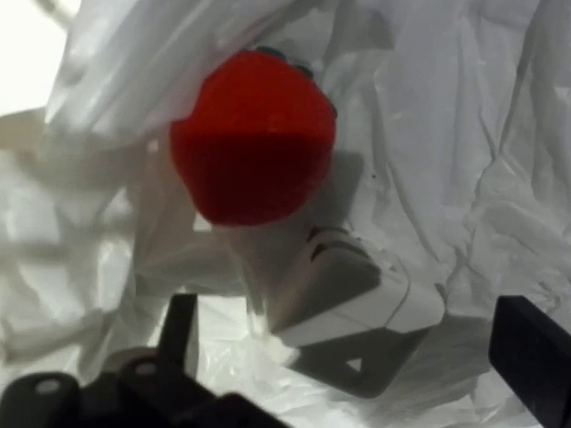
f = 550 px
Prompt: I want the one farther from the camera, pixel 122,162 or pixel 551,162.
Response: pixel 551,162

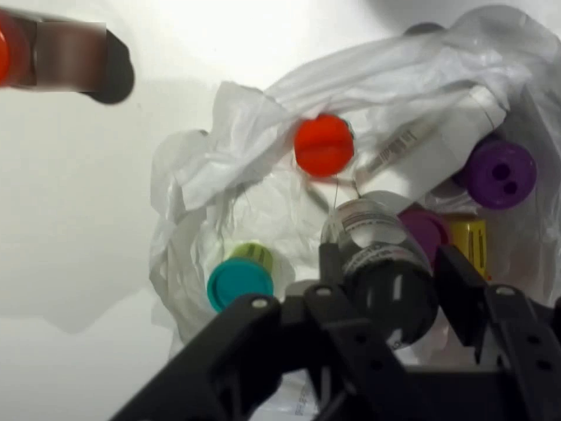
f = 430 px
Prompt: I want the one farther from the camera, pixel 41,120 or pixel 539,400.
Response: pixel 41,120

